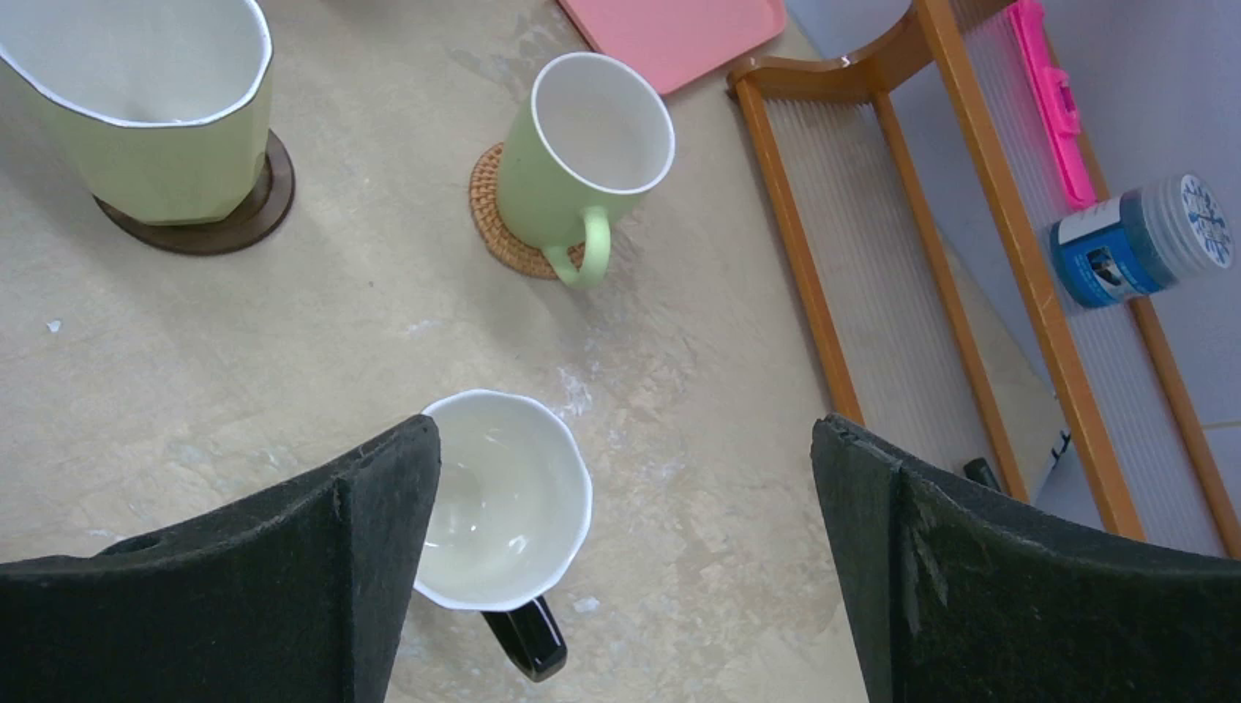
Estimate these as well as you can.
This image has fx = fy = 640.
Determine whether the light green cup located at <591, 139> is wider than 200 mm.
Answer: no
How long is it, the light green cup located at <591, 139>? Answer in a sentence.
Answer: Based on the photo, the length of the light green cup located at <591, 139> is estimated at 113 mm.
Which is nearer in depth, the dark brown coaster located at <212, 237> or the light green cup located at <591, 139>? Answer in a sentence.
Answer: Between the dark brown coaster located at <212, 237> and the light green cup located at <591, 139>, the one closer to the camera is the dark brown coaster.
